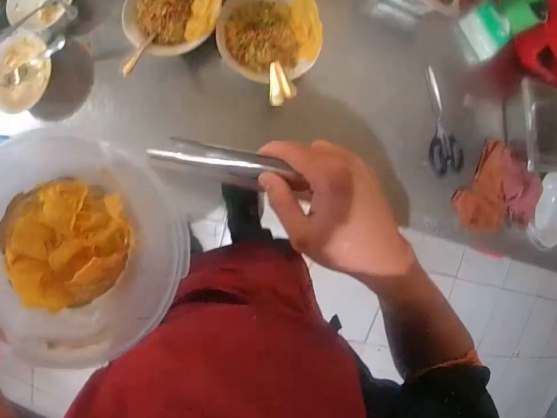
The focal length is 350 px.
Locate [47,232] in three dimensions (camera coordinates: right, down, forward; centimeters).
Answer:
(-38.6, 4.3, 50.4)

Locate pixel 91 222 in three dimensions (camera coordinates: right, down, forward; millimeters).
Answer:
(-305, 24, 521)

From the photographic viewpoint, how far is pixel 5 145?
1.362ft

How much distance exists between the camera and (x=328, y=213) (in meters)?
0.254

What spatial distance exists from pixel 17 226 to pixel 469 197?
0.834m

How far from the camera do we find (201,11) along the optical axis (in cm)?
48.3

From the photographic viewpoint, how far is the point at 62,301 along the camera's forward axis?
1.589 feet

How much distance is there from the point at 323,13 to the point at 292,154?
426 mm

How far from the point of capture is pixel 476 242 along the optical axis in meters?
0.644

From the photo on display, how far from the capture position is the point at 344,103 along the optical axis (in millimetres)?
612

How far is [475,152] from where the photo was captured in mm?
639

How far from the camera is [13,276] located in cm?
42.8

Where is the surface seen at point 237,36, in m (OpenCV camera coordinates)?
(-0.053, -0.277, 0.518)

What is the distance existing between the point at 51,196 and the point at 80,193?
0.170 ft

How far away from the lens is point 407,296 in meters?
0.292
